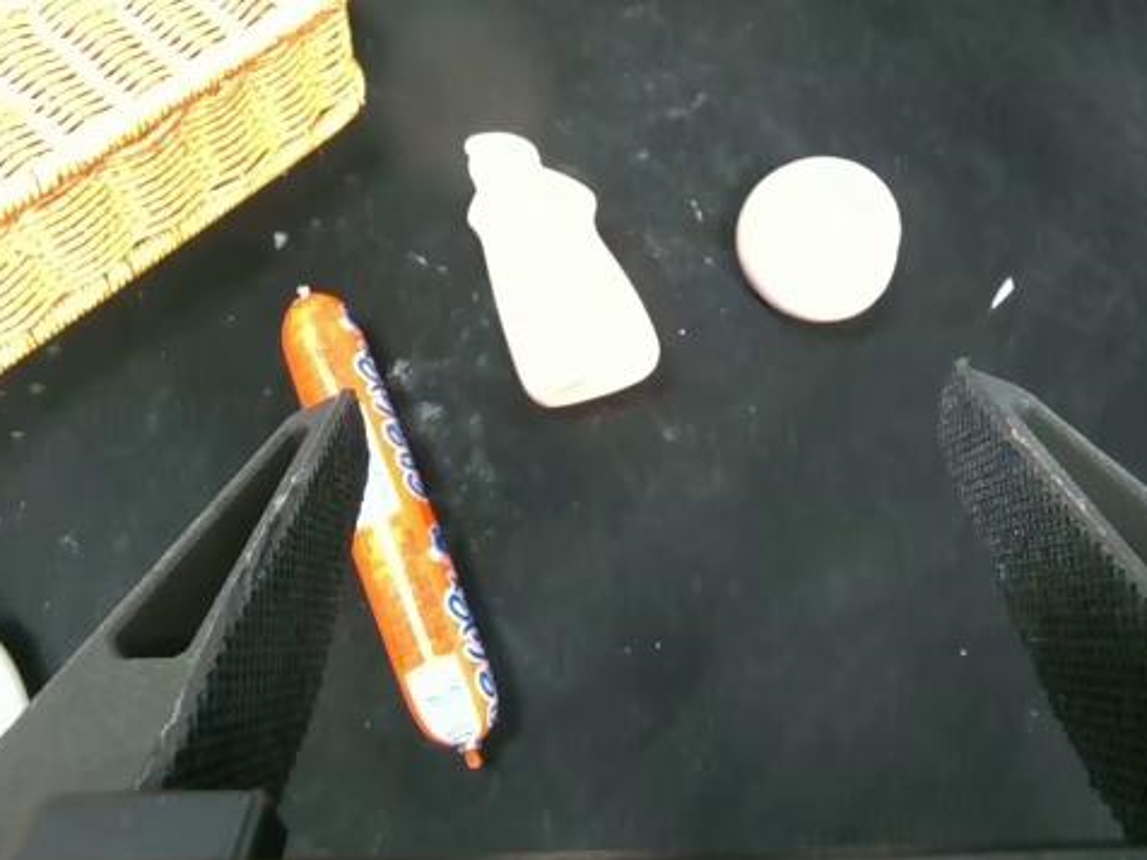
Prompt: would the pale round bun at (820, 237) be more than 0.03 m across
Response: yes

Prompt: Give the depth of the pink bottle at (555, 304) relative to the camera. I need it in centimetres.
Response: 29 cm

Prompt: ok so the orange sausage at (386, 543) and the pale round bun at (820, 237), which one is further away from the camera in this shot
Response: the pale round bun

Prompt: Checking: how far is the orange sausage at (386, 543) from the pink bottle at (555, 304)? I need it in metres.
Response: 0.11 m

